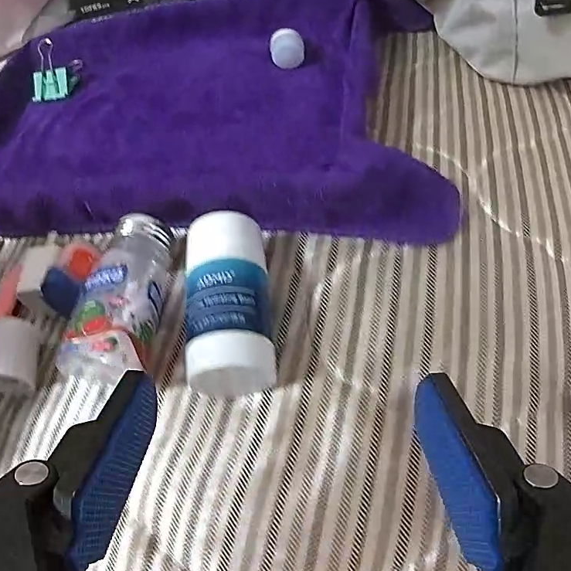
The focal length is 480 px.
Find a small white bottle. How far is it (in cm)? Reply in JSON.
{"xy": [231, 353], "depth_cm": 17.2}
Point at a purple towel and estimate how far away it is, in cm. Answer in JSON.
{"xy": [180, 123], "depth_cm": 30.2}
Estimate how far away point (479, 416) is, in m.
0.170
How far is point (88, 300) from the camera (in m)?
0.194
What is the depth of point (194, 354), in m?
0.176
